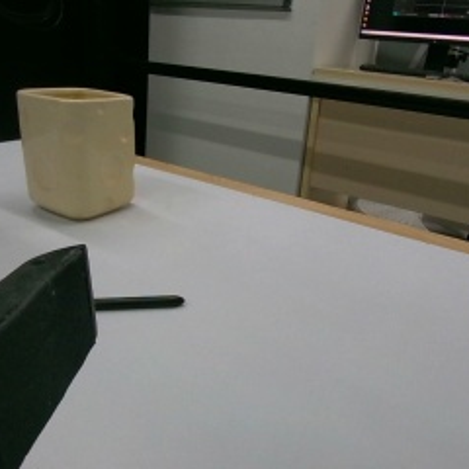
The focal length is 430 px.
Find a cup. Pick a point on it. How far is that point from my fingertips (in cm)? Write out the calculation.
Where the fingertips would meet: at (285, 259), depth ≈ 11.2 cm
Cup: at (75, 120), depth ≈ 35.2 cm
Forward = object depth - fingertip depth = 35.2 - 11.2 = 24.0 cm
Right of the fingertips ≈ -15.5 cm
Down from the fingertips ≈ -10.1 cm
Total distance = sqrt(forward^2 + right^2 + down^2) = sqrt(24.0^2 + (-15.5)^2 + (-10.1)^2) = 30.3 cm
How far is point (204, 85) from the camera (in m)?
1.677
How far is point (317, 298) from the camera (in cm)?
30.6
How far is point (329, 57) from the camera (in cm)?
153.2
